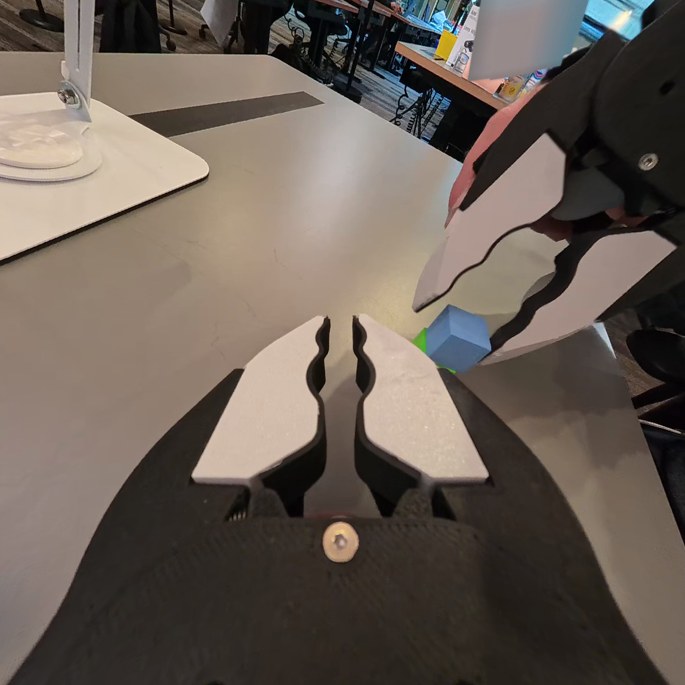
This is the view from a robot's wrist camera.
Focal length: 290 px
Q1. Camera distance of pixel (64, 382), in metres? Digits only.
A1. 0.145

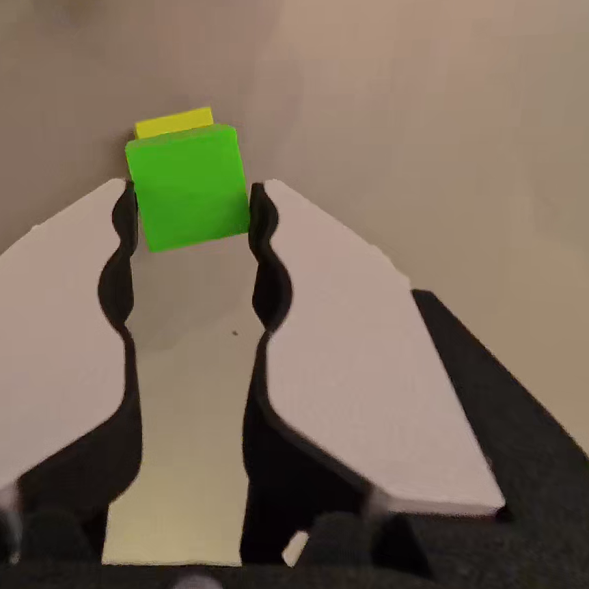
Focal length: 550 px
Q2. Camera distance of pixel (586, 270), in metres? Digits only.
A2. 0.258

